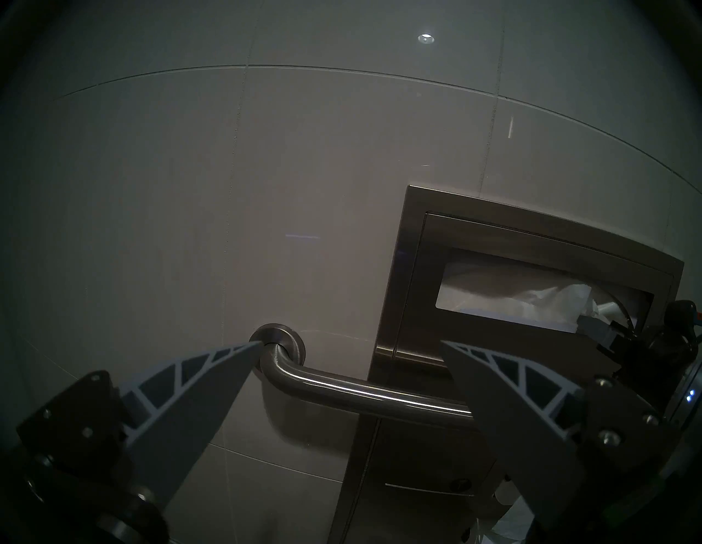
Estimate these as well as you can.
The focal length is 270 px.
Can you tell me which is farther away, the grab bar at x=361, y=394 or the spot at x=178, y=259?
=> spot at x=178, y=259
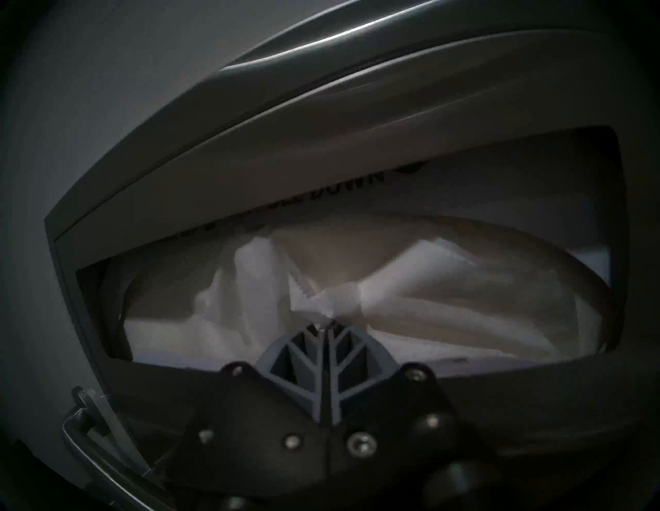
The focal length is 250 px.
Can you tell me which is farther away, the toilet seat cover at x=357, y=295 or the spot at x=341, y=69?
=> toilet seat cover at x=357, y=295
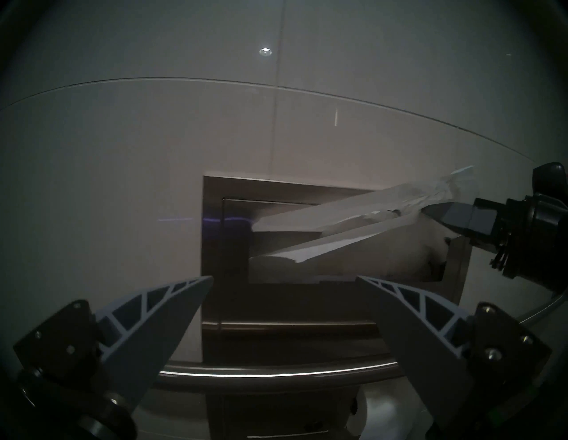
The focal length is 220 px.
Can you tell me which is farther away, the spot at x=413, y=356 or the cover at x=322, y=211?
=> cover at x=322, y=211
